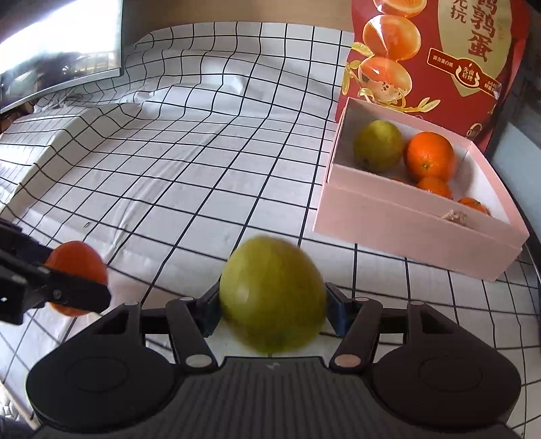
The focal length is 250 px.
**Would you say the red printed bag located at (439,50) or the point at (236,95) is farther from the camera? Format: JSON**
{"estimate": "point at (236,95)"}

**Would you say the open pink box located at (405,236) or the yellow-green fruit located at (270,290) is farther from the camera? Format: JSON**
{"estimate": "open pink box"}

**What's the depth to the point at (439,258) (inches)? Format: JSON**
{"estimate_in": 7.2}

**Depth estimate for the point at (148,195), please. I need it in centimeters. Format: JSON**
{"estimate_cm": 23.3}

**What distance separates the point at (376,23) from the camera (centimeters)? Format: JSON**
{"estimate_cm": 23.6}

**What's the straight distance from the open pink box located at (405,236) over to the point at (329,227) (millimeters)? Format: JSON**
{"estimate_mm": 64}

